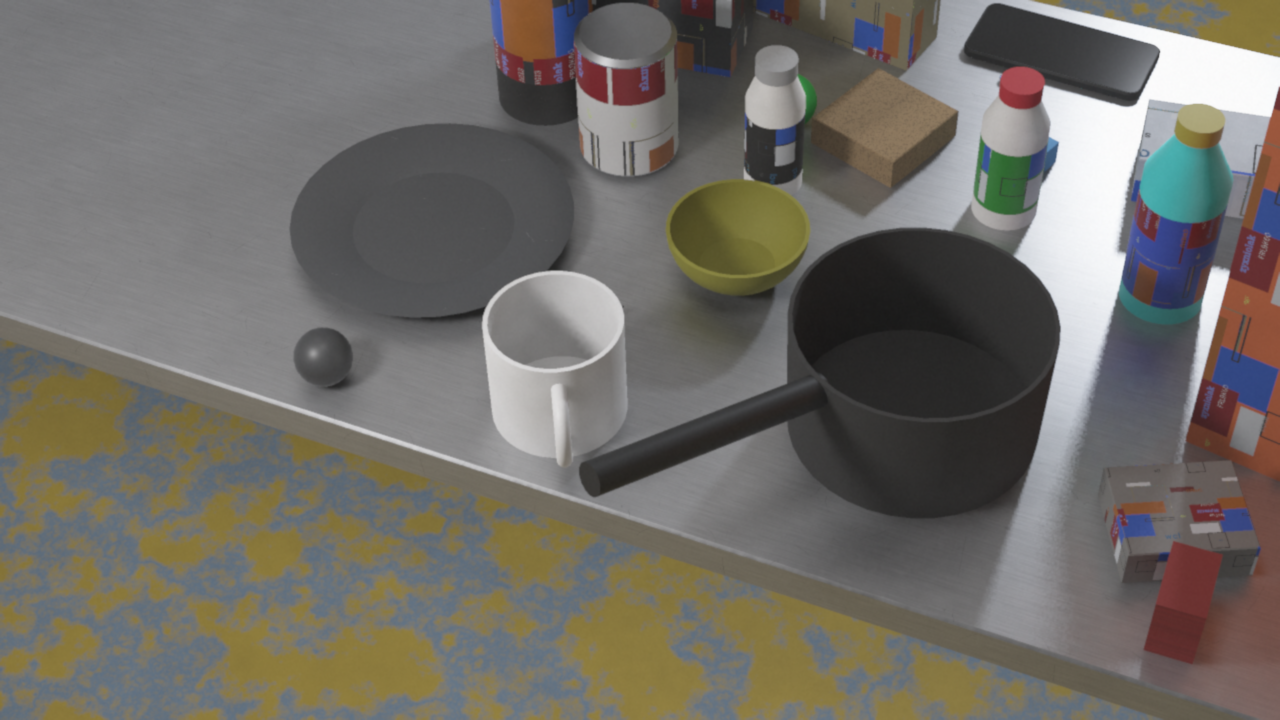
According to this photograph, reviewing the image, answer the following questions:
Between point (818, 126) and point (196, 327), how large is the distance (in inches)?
18.80

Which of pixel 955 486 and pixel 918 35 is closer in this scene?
pixel 955 486

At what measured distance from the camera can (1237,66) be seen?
5.196 feet

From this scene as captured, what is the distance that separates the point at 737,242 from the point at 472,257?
0.622 ft

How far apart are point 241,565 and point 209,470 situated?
144mm

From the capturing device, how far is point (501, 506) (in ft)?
7.268

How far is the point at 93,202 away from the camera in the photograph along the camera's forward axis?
4.942 feet

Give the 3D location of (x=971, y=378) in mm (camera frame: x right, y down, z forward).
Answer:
(222, 12, 1360)

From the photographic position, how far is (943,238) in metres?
1.329

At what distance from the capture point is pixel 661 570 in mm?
2151

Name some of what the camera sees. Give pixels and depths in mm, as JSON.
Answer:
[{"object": "block", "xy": [1183, 602], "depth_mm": 1179}, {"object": "can", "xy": [627, 89], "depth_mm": 1446}]

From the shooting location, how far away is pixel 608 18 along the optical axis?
1.465 meters

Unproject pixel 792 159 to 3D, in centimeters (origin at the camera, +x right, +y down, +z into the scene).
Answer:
(11.0, -14.5, 146.7)

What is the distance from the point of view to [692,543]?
1.282 m

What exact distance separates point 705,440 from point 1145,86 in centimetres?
57.4

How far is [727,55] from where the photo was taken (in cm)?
157.3

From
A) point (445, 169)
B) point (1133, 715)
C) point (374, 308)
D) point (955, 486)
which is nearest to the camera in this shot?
point (955, 486)

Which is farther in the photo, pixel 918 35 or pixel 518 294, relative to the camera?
pixel 918 35
